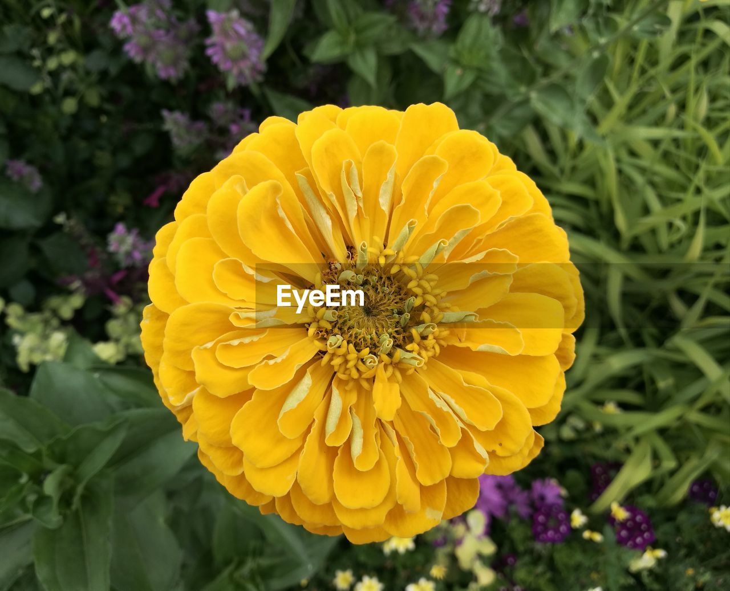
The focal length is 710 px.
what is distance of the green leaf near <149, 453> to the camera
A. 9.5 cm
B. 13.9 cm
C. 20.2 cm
C
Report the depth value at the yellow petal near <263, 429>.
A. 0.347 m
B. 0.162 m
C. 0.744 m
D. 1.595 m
B
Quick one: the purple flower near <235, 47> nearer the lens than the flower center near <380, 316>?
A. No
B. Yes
A
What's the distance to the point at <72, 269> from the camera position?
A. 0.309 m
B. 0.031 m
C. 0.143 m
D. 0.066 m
A
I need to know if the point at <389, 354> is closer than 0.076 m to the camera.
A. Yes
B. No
B
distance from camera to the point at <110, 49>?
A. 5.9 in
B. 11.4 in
B
